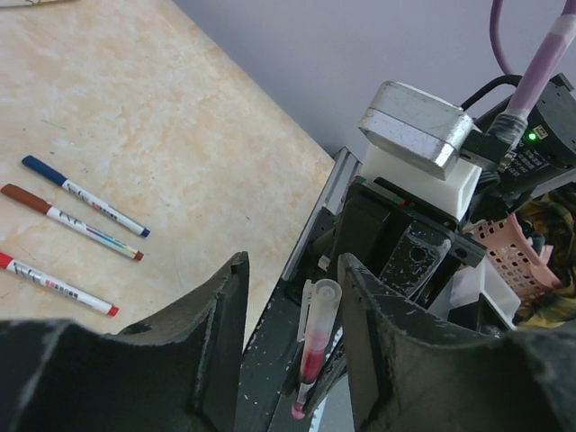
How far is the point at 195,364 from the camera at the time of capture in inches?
2.94

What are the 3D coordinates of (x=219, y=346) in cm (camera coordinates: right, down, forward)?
(-2.0, 3.6, 9.7)

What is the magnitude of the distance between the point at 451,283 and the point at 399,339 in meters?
0.823

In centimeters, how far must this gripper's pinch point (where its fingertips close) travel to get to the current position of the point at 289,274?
36.4

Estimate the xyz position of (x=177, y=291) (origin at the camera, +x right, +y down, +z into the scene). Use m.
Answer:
(-0.130, 0.084, 0.396)

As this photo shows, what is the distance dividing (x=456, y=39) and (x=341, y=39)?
19.5 cm

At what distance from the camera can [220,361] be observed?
9.8 centimetres

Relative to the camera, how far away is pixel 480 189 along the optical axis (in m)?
0.222

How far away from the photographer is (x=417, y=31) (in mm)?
591

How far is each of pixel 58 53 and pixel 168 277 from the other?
319 mm

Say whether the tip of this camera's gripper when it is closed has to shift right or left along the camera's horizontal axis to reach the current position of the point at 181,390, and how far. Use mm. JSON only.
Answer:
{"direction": "left", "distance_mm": 22}

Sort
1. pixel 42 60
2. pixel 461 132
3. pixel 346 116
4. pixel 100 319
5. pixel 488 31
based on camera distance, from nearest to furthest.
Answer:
pixel 461 132 < pixel 100 319 < pixel 42 60 < pixel 488 31 < pixel 346 116

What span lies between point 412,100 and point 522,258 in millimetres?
772

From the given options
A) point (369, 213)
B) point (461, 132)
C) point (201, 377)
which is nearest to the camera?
point (201, 377)

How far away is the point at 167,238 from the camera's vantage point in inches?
16.45

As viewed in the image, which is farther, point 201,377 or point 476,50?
point 476,50

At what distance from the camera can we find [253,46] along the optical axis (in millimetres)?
690

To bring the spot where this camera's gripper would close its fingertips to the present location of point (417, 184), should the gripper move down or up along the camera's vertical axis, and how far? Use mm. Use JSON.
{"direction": "up", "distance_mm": 35}

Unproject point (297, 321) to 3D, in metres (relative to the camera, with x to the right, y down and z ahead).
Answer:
(0.007, 0.143, 0.480)

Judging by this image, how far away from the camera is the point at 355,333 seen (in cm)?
11.4

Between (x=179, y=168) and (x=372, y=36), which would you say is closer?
(x=179, y=168)

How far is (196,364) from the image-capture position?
0.075 m

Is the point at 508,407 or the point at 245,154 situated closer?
the point at 508,407

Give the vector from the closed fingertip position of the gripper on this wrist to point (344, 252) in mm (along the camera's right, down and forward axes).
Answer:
(28, 1, 47)

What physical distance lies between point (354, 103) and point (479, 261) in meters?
0.584

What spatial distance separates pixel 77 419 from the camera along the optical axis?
4.1cm

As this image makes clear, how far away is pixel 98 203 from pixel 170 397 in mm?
368
